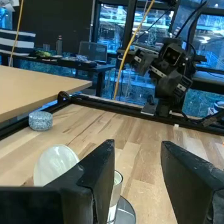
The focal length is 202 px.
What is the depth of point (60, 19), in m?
2.774
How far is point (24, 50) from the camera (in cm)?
246.0
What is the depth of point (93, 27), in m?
2.796
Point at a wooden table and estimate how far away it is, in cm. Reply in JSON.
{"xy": [175, 134], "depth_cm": 65.4}
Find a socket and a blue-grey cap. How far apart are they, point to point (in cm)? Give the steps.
Socket: at (125, 210), depth ≈ 31.4 cm
Blue-grey cap: at (41, 121), depth ≈ 52.8 cm
Difference in the image plane ≈ 24.8 cm
Depth difference = 52.8 - 31.4 = 21.4 cm
Distance = √(difference in the image plane² + depth difference²) = √(24.8² + 21.4²) = 32.8 cm
